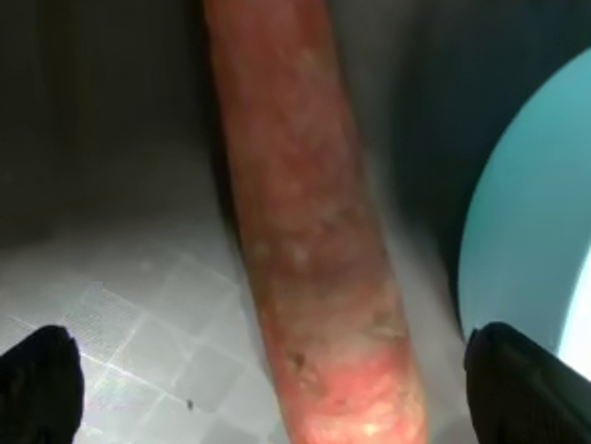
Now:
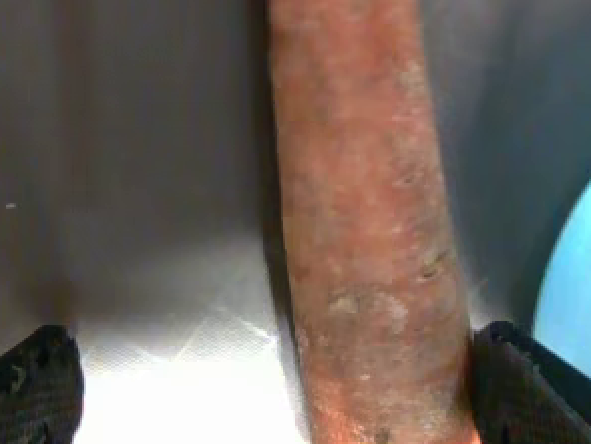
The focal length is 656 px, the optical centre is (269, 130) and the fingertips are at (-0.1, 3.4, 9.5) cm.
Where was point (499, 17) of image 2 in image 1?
[414, 9]
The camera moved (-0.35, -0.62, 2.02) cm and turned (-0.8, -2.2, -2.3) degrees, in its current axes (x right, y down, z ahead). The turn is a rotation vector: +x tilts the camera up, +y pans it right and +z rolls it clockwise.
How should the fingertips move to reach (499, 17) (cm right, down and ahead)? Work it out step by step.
Match in image 1: (414, 9)
Lens distortion: small
Without the rotation = (414, 9) rotated by (0.8, 2.2, 2.3) degrees = (446, 5)
Shift in x = 446 - 499 = -53 px
Pixels from centre = 446 - 269 = 177 px
Depth = (focal length * move right - pixels from centre * move ahead) / shift = (656 * (-0.35) - 177 * 2.02) / (-53) = (-229.6 - 357.54) / (-53) = -587.14 / (-53) = 11.1 cm
Right of the camera = (x - centre x) * depth / focal length = (499 - 269) * 11.1 / 656 = 3.9 cm
Down from the camera = (y - centre y) * depth / focal length = (17 - 130) * 11.1 / 656 = -1.9 cm
From the fingertips = (right, down, depth) - fingertips = (3.9, -1.9, 11.1) - (-0.1, 3.4, 9.5) = (4.0, -5.3, 1.6) cm
If I closed now, would that point be between the fingertips? no
